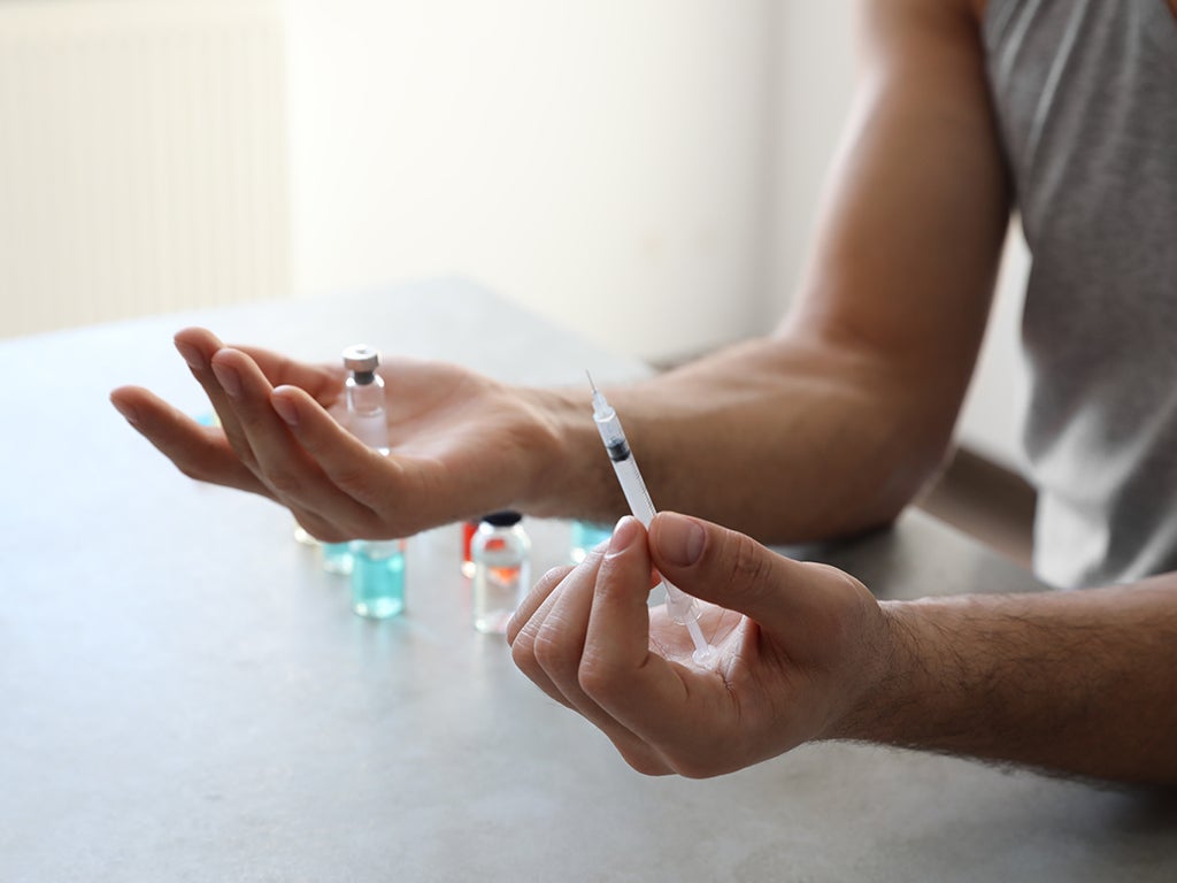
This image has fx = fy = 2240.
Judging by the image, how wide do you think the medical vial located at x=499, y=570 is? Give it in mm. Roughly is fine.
23 millimetres
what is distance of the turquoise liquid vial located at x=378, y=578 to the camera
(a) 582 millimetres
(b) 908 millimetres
(b) 908 millimetres
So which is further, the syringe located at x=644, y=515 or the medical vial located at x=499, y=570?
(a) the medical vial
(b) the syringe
(a) the medical vial
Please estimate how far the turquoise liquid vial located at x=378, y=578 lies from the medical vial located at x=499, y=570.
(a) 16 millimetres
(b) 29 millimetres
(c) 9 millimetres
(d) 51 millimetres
(d) 51 millimetres
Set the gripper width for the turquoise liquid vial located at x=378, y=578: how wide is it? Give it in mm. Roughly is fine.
21 millimetres
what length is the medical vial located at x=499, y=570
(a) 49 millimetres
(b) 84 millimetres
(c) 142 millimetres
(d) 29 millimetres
(a) 49 millimetres
